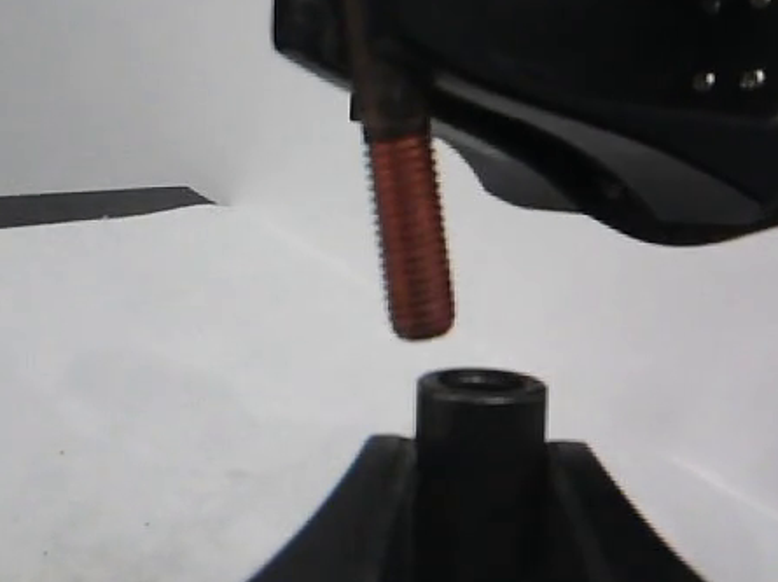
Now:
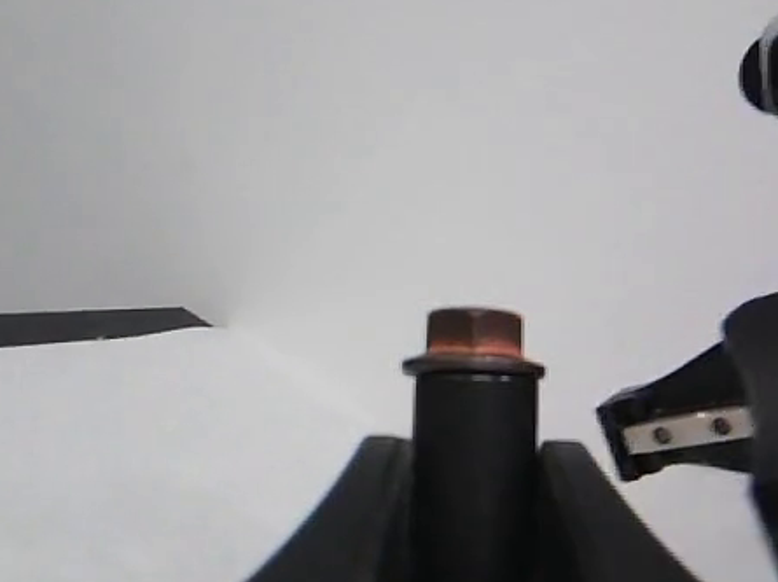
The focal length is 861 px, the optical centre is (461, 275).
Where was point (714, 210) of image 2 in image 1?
hidden
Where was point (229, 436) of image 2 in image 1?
[242, 309]
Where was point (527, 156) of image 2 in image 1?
hidden
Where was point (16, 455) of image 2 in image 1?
[28, 332]
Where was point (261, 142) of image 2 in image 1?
[250, 8]
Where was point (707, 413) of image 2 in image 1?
moved
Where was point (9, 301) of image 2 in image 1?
[10, 189]
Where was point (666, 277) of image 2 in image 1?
hidden
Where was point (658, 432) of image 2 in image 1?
moved
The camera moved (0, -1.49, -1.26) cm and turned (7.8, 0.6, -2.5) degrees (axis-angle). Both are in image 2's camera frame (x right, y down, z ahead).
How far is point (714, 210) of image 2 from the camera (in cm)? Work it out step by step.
In image 1: hidden, so can't triangulate
Estimated depth ≈ 68.1 cm
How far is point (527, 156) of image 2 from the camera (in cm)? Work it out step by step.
In image 1: hidden, so can't triangulate
Estimated depth ≈ 73.9 cm
